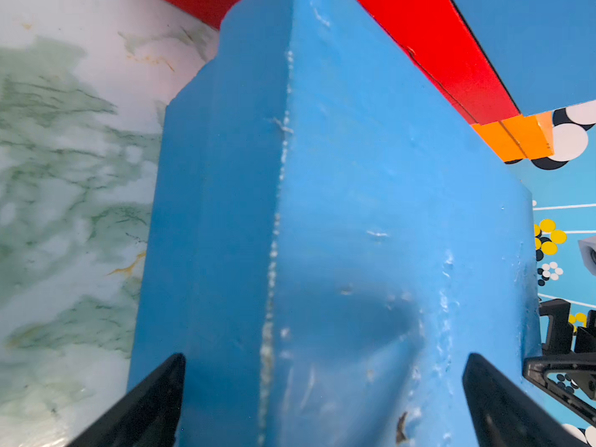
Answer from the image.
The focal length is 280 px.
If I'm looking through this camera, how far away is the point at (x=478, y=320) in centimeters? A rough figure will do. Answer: 16 cm.
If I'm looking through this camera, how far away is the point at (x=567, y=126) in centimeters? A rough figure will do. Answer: 58 cm.
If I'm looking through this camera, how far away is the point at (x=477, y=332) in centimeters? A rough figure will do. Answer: 15 cm.
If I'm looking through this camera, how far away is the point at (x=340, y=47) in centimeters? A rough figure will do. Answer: 8 cm.
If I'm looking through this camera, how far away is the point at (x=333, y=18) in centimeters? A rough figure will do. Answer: 8 cm.
